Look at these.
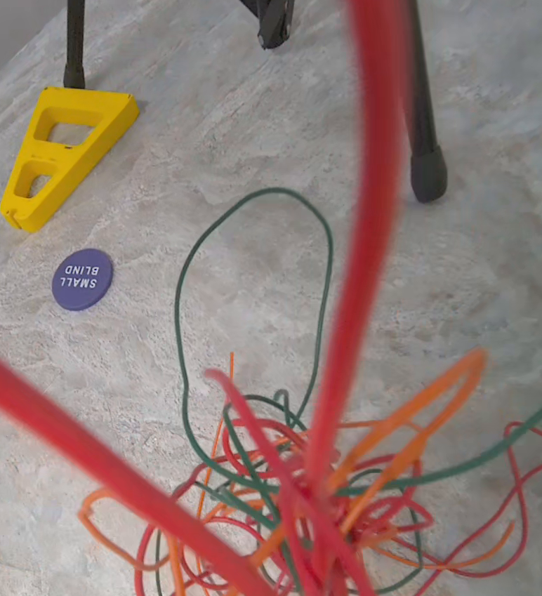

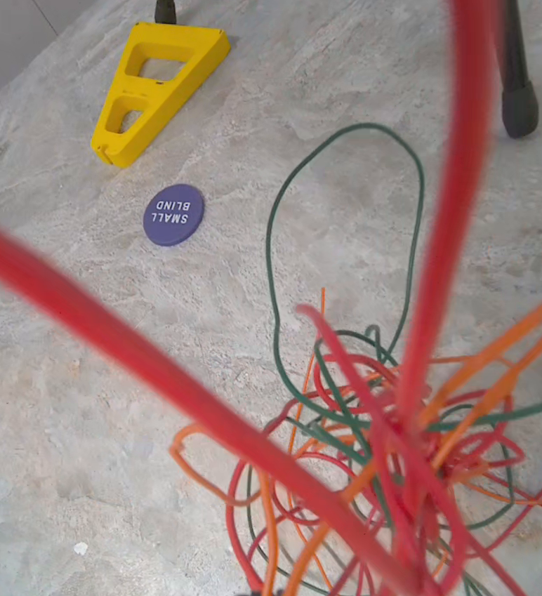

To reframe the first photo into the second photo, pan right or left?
left
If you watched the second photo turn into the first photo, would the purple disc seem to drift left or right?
left
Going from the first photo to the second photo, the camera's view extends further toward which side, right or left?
left
